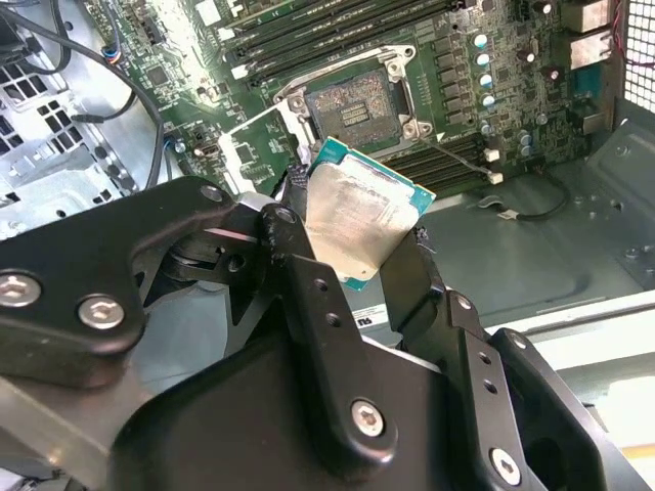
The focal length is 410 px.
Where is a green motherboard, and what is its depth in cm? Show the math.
Position in the image: (253, 81)
Edges: (154, 98), (573, 98)
Size in the image = 573 - 154 = 419 px
Real size ≈ 30.0 cm
Distance from the camera = focal length × real size / size in the image = 410 × 30.0 / 419 = 29.4 cm
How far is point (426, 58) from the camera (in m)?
0.272
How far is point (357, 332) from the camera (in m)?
0.079
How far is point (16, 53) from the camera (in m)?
0.226
